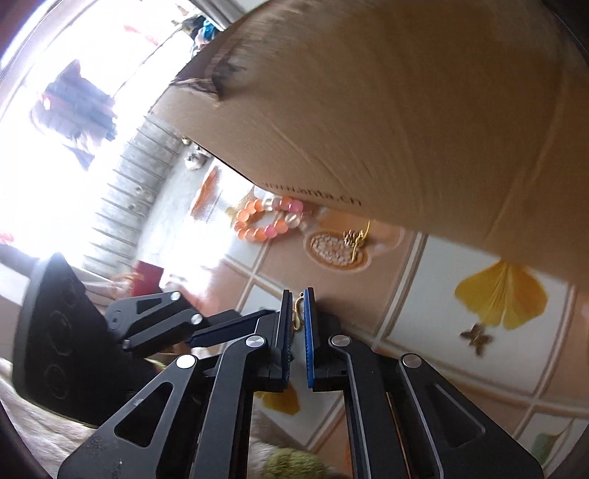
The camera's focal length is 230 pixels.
Assess if point 150,212 is at a larger distance from the camera than point 457,82. -> yes
Looking at this photo, what's the depth of point 139,114? -> 1467 mm
Find the depth of point 267,336. -> 84 mm
Of point 485,312 and point 316,254, which has the smaller depth? -> point 485,312
depth from camera for point 124,182 -> 1641 mm
what's the real distance point 316,254 to point 124,182 -> 2353 mm
